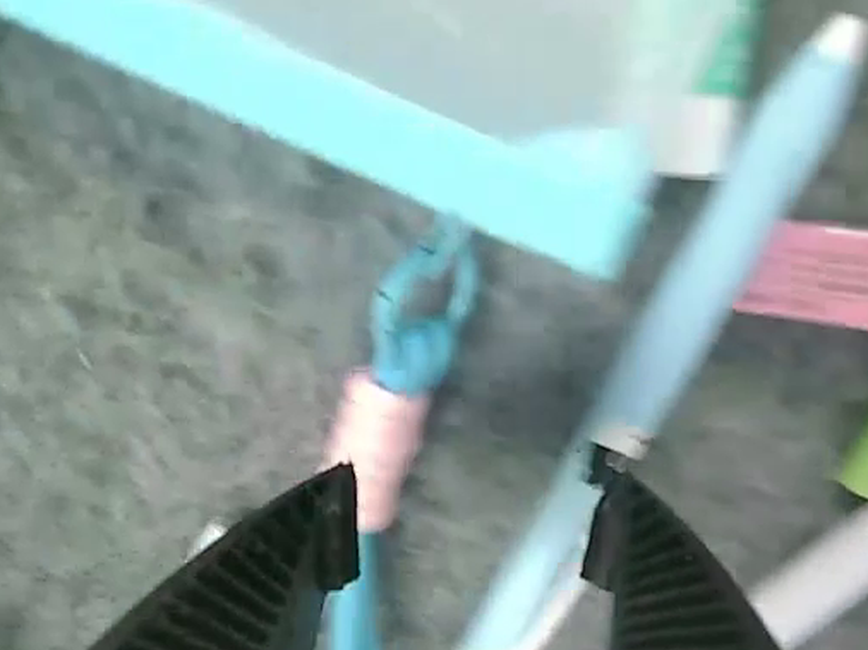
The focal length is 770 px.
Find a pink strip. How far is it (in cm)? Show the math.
Location: (853, 275)
Endpoints: (843, 327), (858, 230)
Span in pixels = sqrt((858 - 843)^2 + (327 - 230)^2) = 98 px
True span ≈ 1.6 cm
Distance from the camera = focal length * true span / span in pixels = 770 * 1.6 / 98 = 12.6 cm
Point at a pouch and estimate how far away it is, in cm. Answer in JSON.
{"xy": [374, 18], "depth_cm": 13.0}
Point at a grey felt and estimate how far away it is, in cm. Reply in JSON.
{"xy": [31, 338], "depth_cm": 14.6}
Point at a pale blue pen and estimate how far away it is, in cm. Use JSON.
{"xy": [716, 251], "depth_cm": 12.5}
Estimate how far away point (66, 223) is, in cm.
14.0
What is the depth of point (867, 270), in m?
0.129
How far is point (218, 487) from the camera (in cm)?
15.6
